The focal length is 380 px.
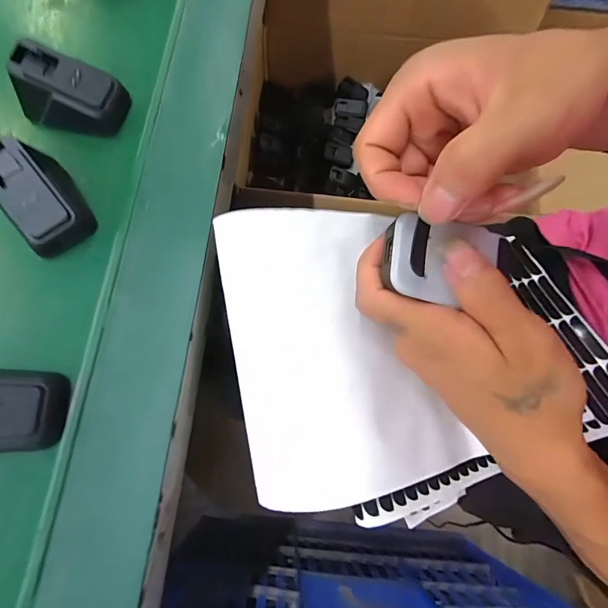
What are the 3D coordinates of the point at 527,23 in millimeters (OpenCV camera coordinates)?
(388, -495, 686)

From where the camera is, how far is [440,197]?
168mm

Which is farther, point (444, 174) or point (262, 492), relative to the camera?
point (262, 492)

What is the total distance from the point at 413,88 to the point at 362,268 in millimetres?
86

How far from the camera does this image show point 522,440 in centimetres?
20.8

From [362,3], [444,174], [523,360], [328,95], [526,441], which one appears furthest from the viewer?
[328,95]

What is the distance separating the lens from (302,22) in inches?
27.98

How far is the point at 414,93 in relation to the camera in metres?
0.169

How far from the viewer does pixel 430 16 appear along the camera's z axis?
0.682 meters

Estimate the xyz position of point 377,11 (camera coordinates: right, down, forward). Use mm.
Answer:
(130, -529, 681)

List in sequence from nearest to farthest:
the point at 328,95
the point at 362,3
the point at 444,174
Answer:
the point at 444,174 → the point at 362,3 → the point at 328,95

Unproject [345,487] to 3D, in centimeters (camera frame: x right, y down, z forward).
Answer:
(2.1, 9.8, 20.9)

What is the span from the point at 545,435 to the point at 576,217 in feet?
0.900

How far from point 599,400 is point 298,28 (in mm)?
774

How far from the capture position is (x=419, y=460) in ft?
0.768

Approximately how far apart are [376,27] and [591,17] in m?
0.409

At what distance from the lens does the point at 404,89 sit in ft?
0.559

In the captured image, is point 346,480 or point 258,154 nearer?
point 346,480

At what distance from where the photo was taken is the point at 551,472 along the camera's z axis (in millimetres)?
205

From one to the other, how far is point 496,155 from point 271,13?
2.425 ft

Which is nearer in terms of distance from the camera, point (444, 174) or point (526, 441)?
point (444, 174)

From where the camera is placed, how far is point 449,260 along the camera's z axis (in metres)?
0.190

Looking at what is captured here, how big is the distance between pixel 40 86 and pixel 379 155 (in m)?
0.219
